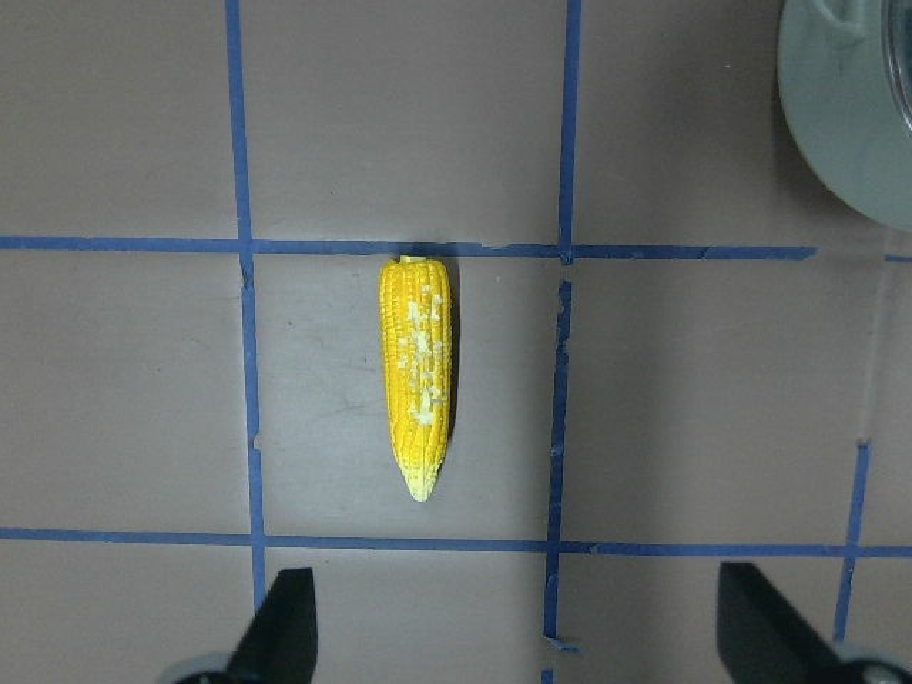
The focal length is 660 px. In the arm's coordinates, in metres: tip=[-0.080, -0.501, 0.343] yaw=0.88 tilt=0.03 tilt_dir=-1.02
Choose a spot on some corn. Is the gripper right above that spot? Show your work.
Corn: pixel (416, 334)
Where the gripper would land: (483, 355)
Gap right in the picture ~ -0.046 m
Gap up in the picture ~ 0.024 m
Picture right, in the arm's axes = (cos(yaw), sin(yaw)) = (cos(0.88), sin(0.88)) = (0.637, 0.771)
Picture up, in the arm's axes = (-sin(yaw), cos(yaw)) = (-0.771, 0.637)
Move = gap right * picture right + gap up * picture up = -0.046 * (0.637, 0.771) + 0.024 * (-0.771, 0.637) = (-0.048, -0.020) m
New position = tip + move = (-0.080, -0.501) + (-0.048, -0.020) = (-0.128, -0.521) m
Distance to move = sqrt((-0.048)**2 + (-0.020)**2) = 0.052 m
Lined up (within 0.02 m)? 0.052 >= 0.02, so no
